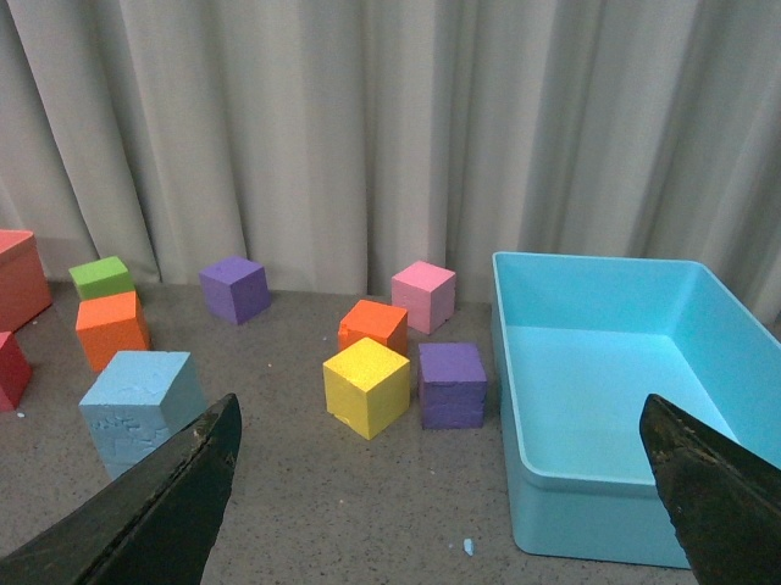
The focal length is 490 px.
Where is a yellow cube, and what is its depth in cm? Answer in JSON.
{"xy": [367, 377], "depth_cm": 44.0}
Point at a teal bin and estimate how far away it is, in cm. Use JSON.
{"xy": [594, 334], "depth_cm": 60.7}
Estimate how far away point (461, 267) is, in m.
0.695
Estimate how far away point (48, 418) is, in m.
0.482
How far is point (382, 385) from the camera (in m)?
0.438
